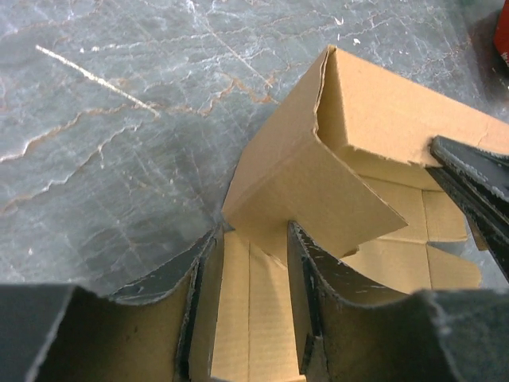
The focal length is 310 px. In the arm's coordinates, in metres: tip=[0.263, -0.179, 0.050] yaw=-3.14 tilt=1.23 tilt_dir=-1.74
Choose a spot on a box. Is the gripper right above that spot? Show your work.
Box: pixel (318, 174)
Going straight down, the gripper lands at: (224, 244)
Error right in the picture ≈ 0.012 m
Error up in the picture ≈ 0.019 m
Picture right, in the arm's axes = (cos(yaw), sin(yaw)) = (cos(-3.14), sin(-3.14)) = (-1.000, -0.002)
Picture up, in the arm's axes = (-sin(yaw), cos(yaw)) = (0.002, -1.000)
Move = error right * picture right + error up * picture up = 0.012 * (-1.000, -0.002) + 0.019 * (0.002, -1.000) = (-0.012, -0.019) m
New position = tip + move = (0.263, -0.179) + (-0.012, -0.019) = (0.251, -0.198) m
Distance to move = sqrt((-0.012)^2 + (-0.019)^2) = 0.022 m
Lined up (within 0.02 m)? 0.022 >= 0.02, so no
